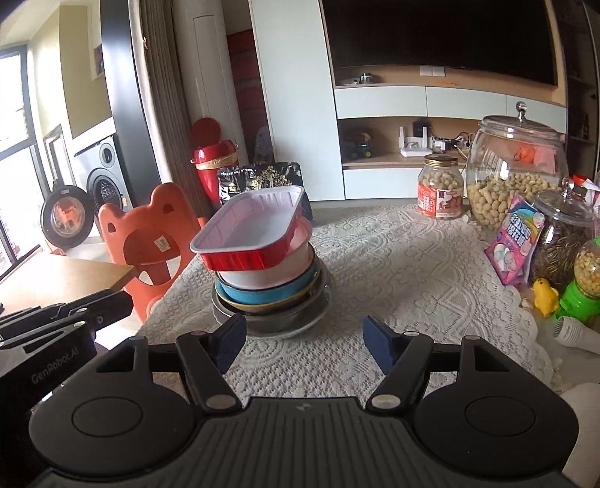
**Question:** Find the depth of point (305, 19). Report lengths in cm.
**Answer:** 129.7 centimeters

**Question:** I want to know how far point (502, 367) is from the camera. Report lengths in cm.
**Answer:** 6.2 centimeters

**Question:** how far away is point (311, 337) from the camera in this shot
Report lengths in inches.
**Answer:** 15.0 inches

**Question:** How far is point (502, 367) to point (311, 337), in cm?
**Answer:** 33.3 centimeters

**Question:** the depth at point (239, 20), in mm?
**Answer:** 1490 millimeters

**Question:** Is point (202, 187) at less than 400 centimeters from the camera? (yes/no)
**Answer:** yes

